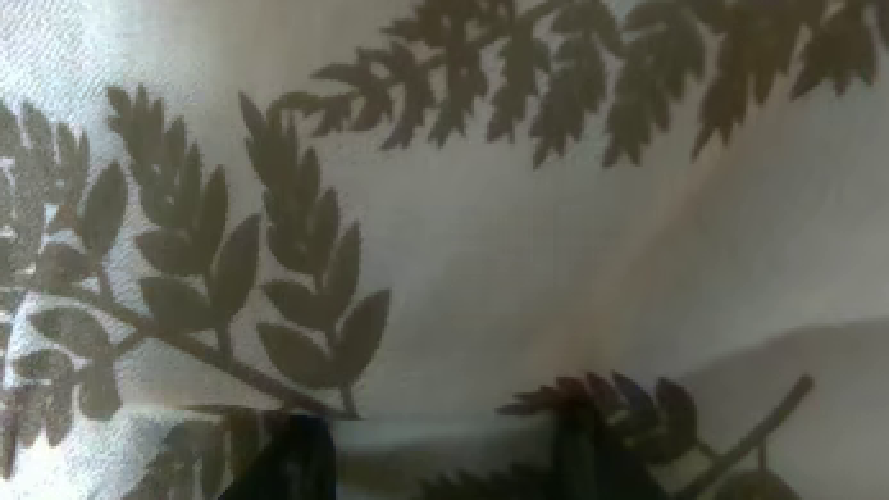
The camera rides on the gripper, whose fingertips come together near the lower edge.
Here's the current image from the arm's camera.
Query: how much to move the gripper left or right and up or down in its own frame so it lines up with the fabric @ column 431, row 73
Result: Shift 0.1 cm left and 4.5 cm up.
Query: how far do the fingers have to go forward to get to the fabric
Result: That'd be 0.8 cm.
